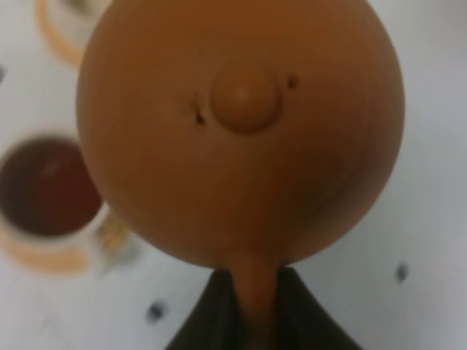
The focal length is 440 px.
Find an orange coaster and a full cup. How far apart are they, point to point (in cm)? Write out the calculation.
Orange coaster: at (44, 255), depth ≈ 22.6 cm
Full cup: at (46, 186), depth ≈ 22.7 cm
Difference across the image ≈ 3.5 cm
Depth difference = 22.7 - 22.6 = 0.1 cm
Straight-line distance = √(difference across the image² + depth difference²) = √(3.5² + 0.1²) = 3.5 cm
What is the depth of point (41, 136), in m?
0.232
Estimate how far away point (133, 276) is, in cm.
24.0
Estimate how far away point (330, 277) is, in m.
0.276
